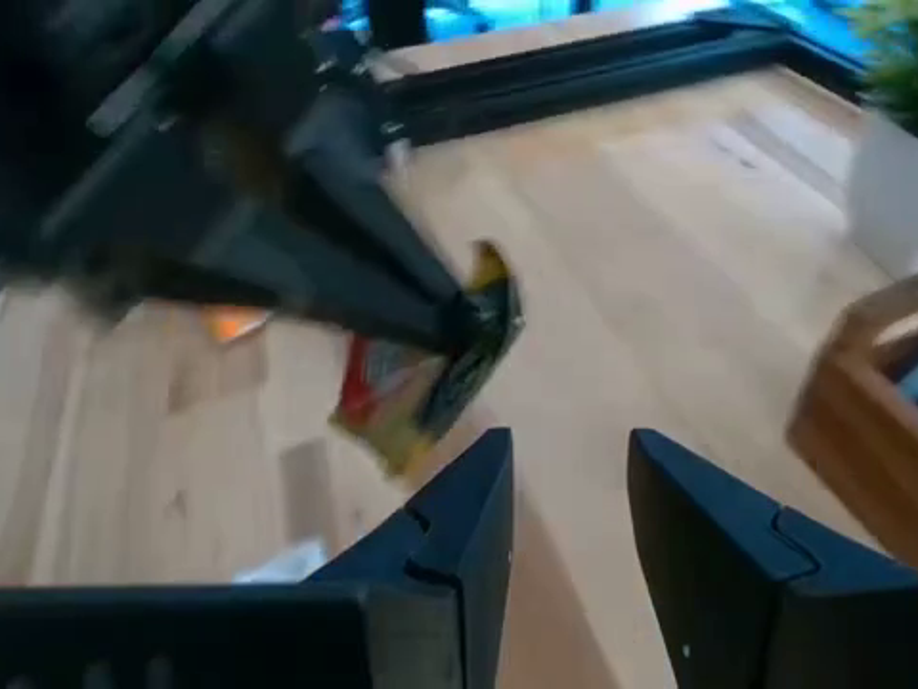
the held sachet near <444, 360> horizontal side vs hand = left
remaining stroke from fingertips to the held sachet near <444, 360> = 0.03 m
